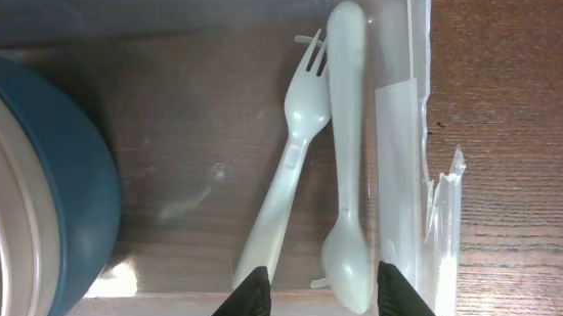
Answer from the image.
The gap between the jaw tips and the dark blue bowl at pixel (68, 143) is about 12.9cm.
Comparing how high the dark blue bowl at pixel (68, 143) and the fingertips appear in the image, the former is higher.
